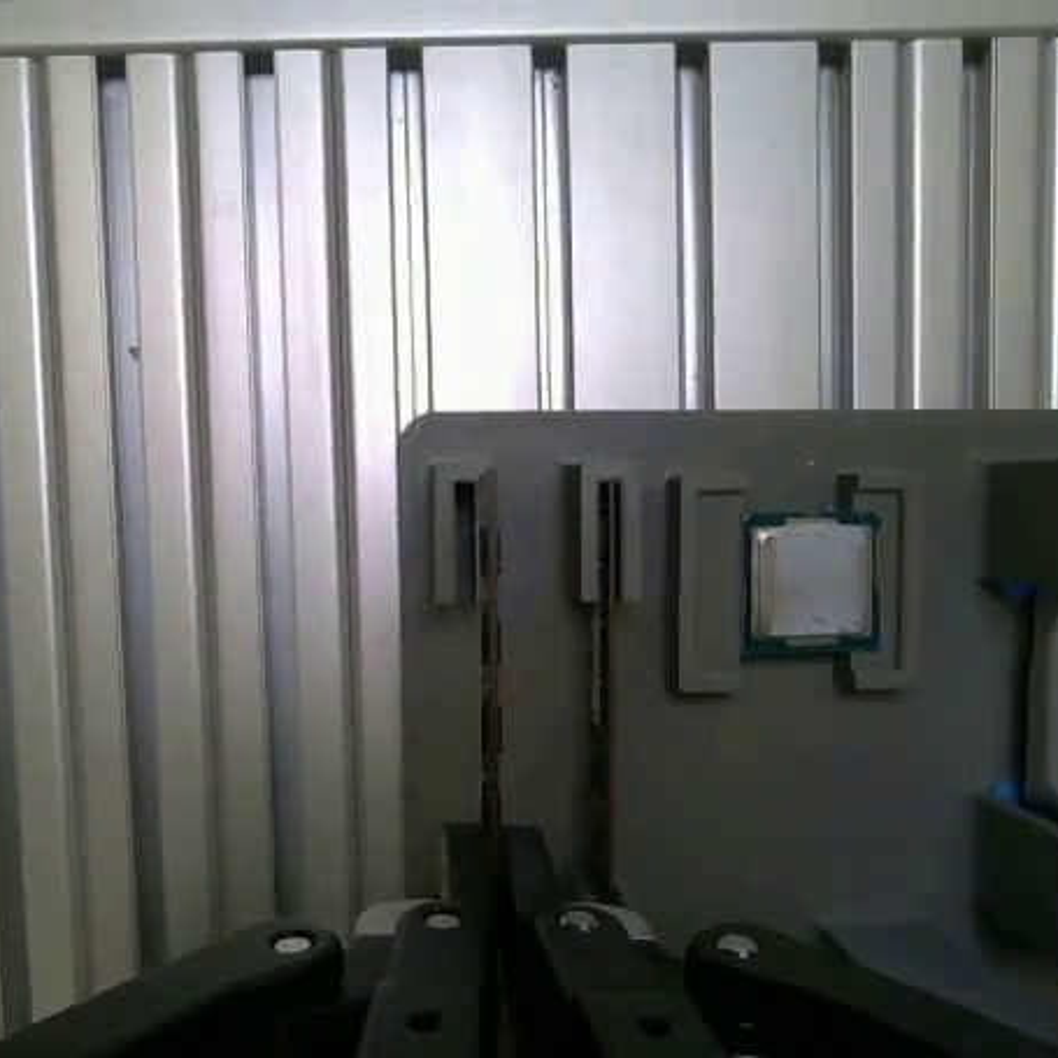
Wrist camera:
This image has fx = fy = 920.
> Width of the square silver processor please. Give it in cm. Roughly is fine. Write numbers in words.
three centimetres
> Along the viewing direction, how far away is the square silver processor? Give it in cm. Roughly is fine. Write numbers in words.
twenty-four centimetres
